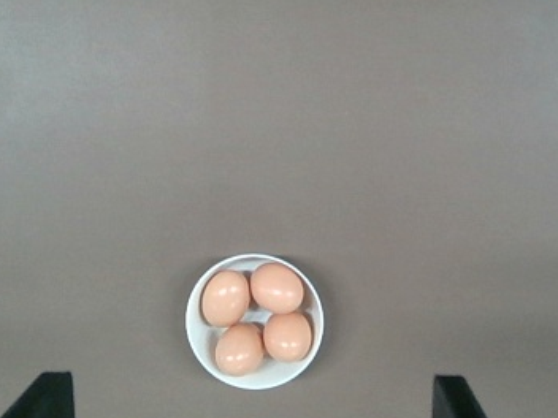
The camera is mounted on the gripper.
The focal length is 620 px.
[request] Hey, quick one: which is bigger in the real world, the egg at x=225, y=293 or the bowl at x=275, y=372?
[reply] The bowl.
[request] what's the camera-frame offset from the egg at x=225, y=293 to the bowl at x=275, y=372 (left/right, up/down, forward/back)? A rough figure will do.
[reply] Right 4 cm, then down 7 cm, then forward 1 cm.
